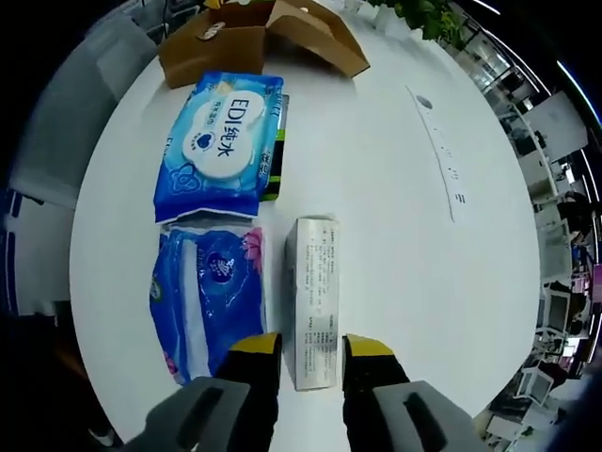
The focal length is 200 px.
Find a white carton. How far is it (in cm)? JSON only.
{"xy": [313, 301], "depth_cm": 11.7}
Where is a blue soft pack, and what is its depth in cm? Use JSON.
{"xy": [205, 297], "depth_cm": 10.6}
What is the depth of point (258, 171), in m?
0.16
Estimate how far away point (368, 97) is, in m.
0.24
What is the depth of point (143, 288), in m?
0.15
